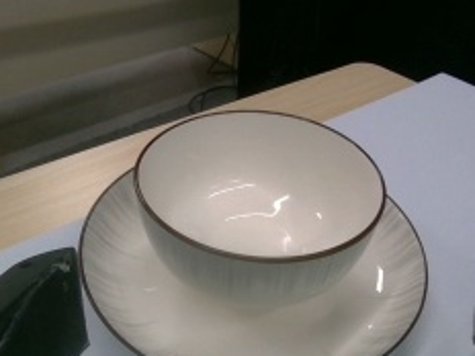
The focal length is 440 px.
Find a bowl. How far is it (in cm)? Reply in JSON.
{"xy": [291, 172], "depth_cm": 24.7}
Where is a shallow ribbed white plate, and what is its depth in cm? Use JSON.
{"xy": [295, 346], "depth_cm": 21.7}
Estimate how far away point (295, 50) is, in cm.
118.1
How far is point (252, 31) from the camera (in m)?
1.237
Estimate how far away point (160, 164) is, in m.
0.224
